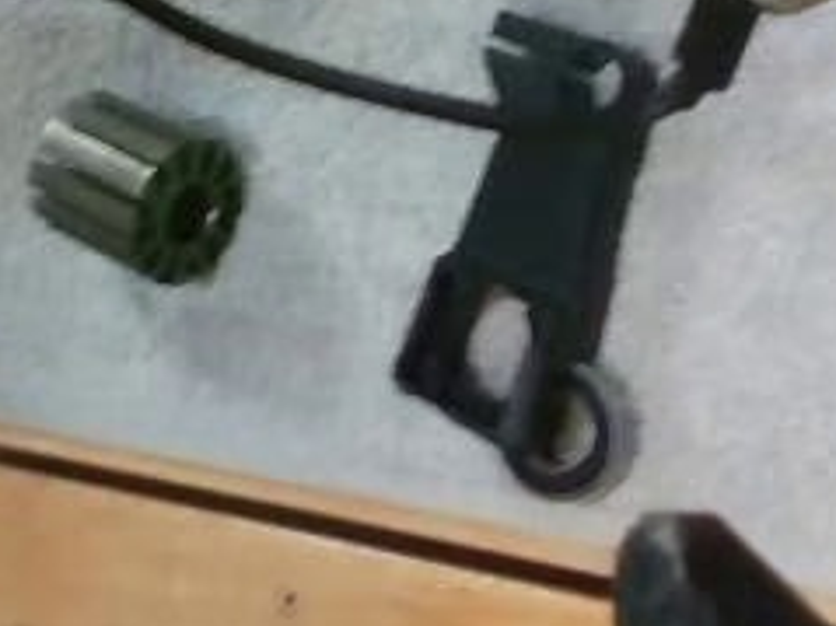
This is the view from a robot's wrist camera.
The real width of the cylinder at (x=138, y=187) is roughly 3.7 cm.
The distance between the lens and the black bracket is 46.9 cm.
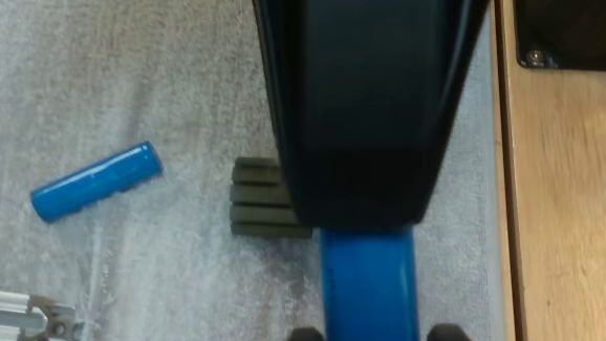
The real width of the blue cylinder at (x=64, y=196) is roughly 1.7 cm.
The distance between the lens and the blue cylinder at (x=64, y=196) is 32.8 cm.
